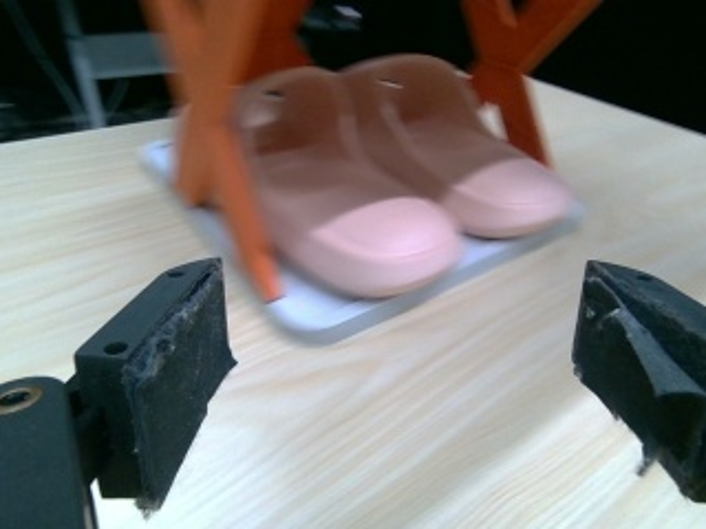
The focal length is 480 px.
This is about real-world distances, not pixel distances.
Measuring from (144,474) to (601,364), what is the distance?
80mm

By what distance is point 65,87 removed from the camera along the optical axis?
6.008 ft

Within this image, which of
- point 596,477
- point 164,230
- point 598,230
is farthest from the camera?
point 598,230

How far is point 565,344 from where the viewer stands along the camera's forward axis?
245mm

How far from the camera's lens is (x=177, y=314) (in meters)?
0.08

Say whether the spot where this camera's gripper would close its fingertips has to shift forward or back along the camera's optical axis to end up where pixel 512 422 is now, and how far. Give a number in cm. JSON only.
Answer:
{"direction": "forward", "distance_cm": 9.2}

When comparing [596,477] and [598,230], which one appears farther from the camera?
[598,230]

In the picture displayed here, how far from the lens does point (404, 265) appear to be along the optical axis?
0.24m

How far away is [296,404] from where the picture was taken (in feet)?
0.68

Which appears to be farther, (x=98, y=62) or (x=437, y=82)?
(x=98, y=62)

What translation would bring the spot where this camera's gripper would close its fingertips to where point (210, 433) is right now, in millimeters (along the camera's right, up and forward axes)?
(-70, -61, 82)

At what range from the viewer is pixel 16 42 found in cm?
173.3

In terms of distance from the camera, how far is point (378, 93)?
32.7 cm

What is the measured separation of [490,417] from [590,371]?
123 millimetres

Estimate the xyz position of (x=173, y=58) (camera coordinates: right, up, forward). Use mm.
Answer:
(-94, 108, 250)

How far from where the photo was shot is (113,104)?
1933 millimetres

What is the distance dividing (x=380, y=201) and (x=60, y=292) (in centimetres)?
18.0

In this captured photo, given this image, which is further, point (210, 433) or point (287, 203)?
point (287, 203)

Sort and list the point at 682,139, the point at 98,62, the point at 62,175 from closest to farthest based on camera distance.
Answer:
the point at 62,175 → the point at 682,139 → the point at 98,62

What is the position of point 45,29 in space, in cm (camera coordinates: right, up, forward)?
(-108.4, 82.9, 169.5)

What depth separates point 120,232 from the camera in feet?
1.01

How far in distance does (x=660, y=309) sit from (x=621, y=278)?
0.01 metres

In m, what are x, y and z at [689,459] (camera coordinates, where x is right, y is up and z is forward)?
(0.049, -0.028, 0.068)

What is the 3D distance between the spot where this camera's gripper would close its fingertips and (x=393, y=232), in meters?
0.14

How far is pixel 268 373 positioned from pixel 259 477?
0.05 metres

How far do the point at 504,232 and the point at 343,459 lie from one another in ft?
0.56

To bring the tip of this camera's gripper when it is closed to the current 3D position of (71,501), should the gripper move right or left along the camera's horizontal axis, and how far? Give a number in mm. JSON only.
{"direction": "left", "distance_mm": 40}
